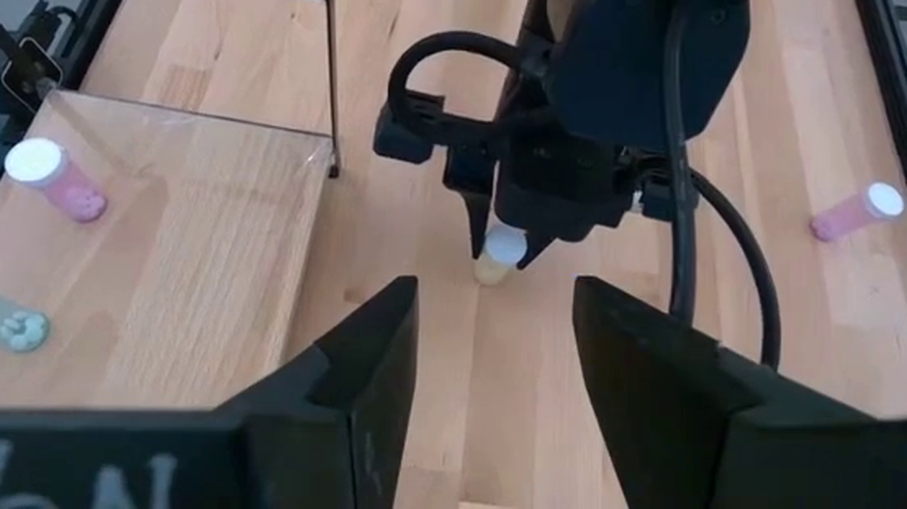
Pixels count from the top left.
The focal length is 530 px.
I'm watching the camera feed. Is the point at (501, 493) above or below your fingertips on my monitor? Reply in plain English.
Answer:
In the 2D image, the point at (501, 493) is below the fingertips.
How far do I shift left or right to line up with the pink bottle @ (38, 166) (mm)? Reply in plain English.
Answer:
219 millimetres left, roughly.
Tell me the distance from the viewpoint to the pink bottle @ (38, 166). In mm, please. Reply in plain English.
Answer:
Somewhere near 275 millimetres.
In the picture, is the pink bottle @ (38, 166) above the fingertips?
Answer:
Yes.
